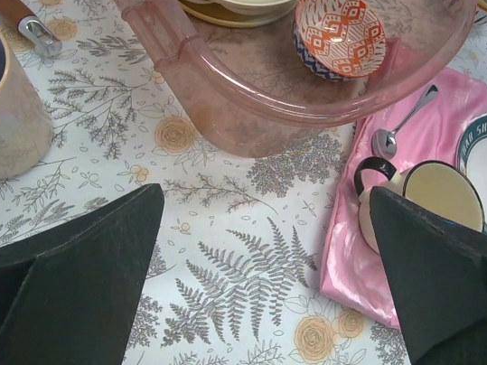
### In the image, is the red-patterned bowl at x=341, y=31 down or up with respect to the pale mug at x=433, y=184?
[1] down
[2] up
[2] up

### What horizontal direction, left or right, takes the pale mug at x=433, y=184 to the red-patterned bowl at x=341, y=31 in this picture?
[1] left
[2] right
[1] left

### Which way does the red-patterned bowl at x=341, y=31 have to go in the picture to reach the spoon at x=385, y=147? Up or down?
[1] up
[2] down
[2] down

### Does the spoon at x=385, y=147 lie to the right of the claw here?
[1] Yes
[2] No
[1] Yes

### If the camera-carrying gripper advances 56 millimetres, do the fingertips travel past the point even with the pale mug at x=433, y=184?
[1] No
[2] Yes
[1] No

